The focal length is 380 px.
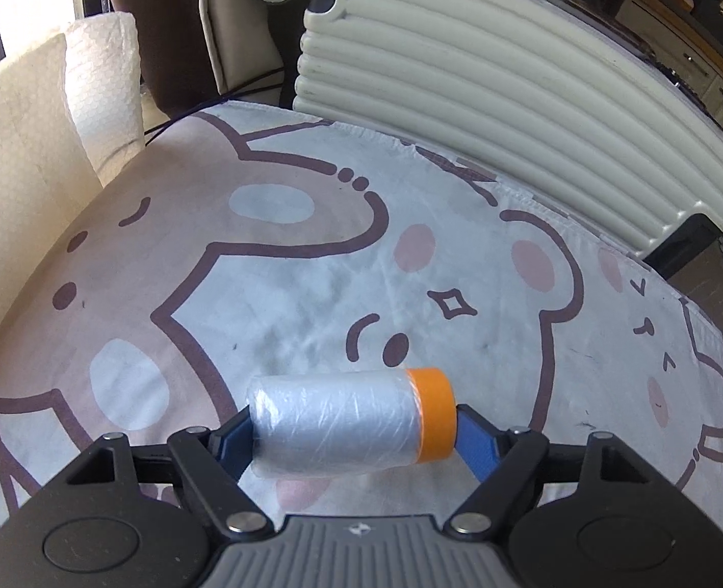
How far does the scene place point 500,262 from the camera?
29.2 cm

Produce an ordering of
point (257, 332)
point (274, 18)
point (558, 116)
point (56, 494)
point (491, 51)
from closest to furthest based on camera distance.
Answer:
point (56, 494)
point (257, 332)
point (491, 51)
point (558, 116)
point (274, 18)

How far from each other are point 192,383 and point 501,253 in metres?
0.25

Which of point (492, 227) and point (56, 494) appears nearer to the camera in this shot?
point (56, 494)

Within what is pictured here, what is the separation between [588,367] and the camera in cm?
25.9

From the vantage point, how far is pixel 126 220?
255 millimetres

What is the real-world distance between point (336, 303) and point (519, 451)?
0.565 ft

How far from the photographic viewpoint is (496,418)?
0.22 metres

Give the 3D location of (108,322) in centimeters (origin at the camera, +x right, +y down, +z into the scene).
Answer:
(-16.5, 1.6, 20.9)

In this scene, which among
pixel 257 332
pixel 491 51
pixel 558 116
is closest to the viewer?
pixel 257 332

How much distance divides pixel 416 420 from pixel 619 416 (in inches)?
8.71

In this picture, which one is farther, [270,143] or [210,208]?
[270,143]

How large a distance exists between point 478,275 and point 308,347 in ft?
0.46

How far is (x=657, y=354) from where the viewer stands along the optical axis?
286 millimetres

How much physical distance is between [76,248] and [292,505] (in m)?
0.25

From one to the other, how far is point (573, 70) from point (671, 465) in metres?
0.35

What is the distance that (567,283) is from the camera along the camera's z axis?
29.8cm

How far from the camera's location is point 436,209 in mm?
304

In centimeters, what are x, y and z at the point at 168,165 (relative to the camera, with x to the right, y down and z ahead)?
(-16.9, -11.6, 29.2)

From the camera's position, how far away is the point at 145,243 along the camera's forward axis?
246 mm

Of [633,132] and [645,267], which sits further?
[645,267]

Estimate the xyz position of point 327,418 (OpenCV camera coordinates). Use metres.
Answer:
(-0.012, 0.044, 0.129)

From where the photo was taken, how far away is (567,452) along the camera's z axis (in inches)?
3.46
